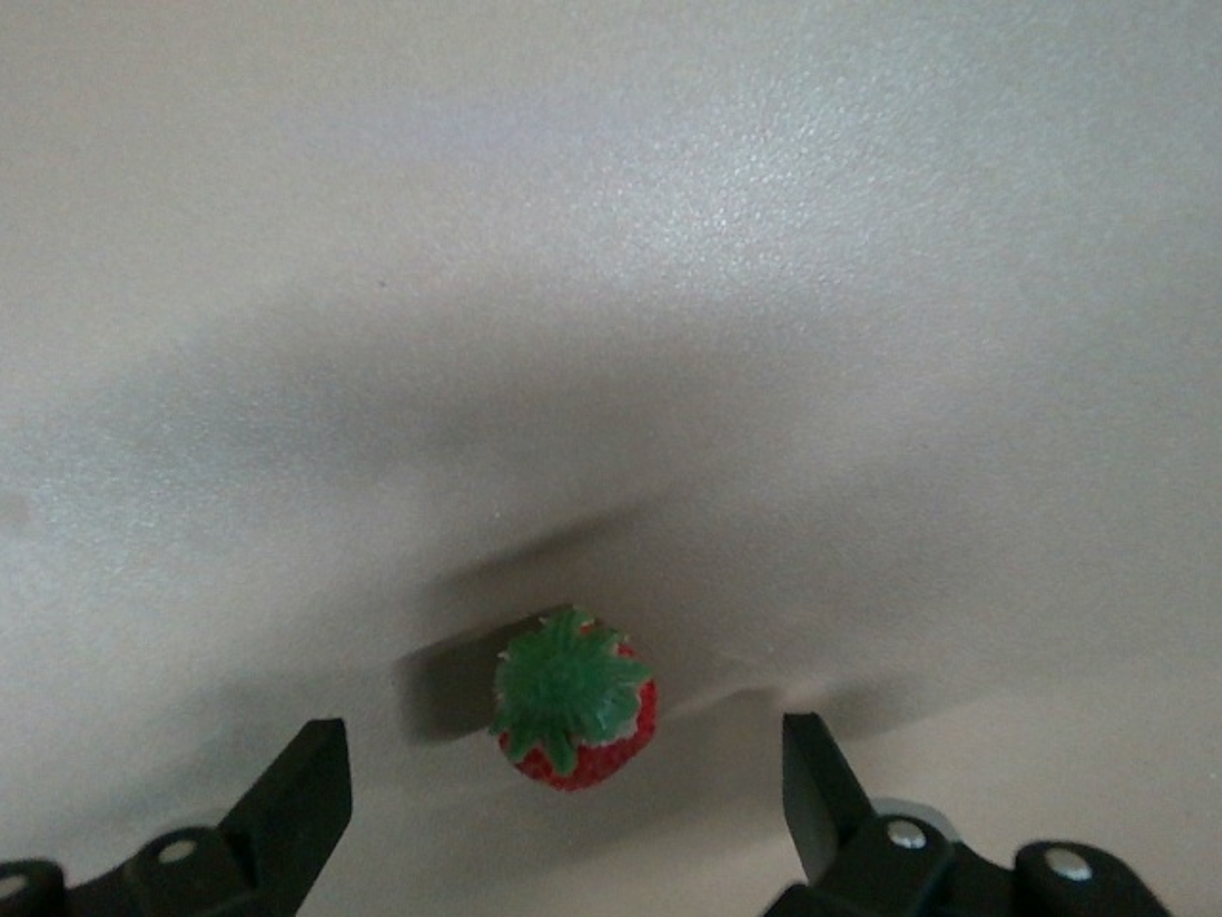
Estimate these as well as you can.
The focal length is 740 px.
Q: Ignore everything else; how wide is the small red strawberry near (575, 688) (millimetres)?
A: 30 mm
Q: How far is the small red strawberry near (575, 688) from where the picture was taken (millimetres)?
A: 136 mm
